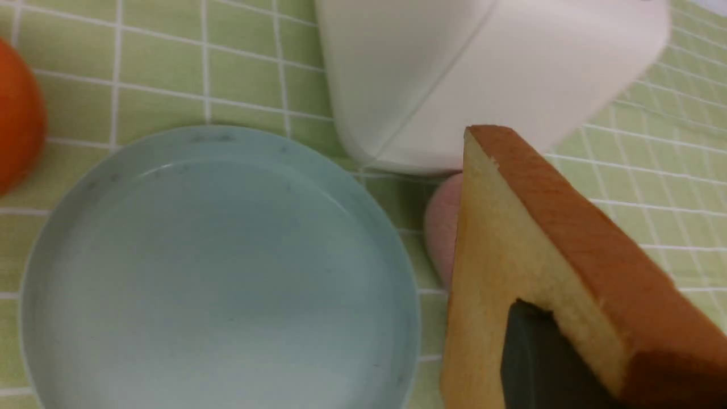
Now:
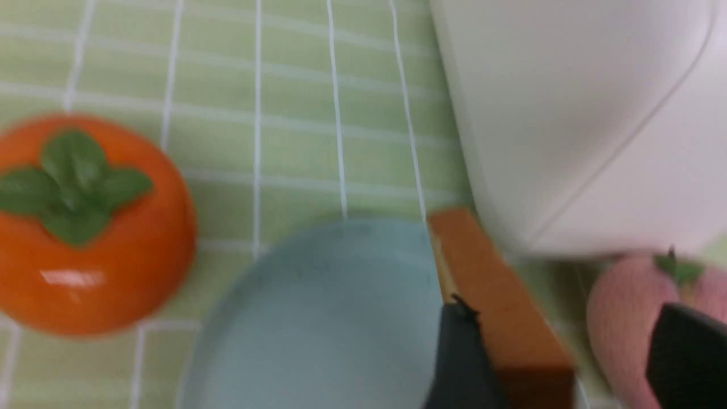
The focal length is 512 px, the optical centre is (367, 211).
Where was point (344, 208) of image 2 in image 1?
[207, 120]
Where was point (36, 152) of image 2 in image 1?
out of view
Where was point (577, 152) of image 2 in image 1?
[411, 67]
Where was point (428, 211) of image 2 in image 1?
[292, 130]
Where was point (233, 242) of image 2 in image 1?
[88, 142]
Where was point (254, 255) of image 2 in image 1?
[111, 151]
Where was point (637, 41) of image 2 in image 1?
out of view
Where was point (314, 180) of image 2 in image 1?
[178, 90]
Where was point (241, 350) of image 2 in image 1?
[95, 240]
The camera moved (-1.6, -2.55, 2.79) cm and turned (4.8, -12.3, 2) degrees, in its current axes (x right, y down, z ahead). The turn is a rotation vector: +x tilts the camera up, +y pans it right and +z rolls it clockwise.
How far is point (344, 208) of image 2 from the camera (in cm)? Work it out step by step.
Same point in image 1: (207, 120)
Lens distortion: small
With the camera's turn undone = (207, 120) rotated by (-4.8, 12.3, -2) degrees = (321, 170)
Disparity in y = 170 - 208 = -38 px
Pixels from centre = 170 - 211 = -41 px
Depth = (focal length * move down - pixels from centre * move ahead) / disparity = (512 * (-2.55) - (-41) * 2.79) / (-38) = (-1305.6 - (-114.39)) / (-38) = -1191.21 / (-38) = 31.3 cm
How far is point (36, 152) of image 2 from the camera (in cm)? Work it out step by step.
Same point in image 1: out of view, so can't triangulate
Estimated depth ≈ 21.2 cm
